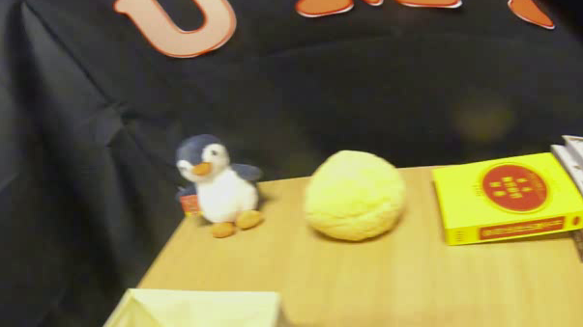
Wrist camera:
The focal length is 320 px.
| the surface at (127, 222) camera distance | 908 millimeters |
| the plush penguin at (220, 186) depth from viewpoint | 593 millimeters |
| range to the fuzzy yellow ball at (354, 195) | 456 millimeters |
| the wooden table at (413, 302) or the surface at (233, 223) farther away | the surface at (233, 223) |
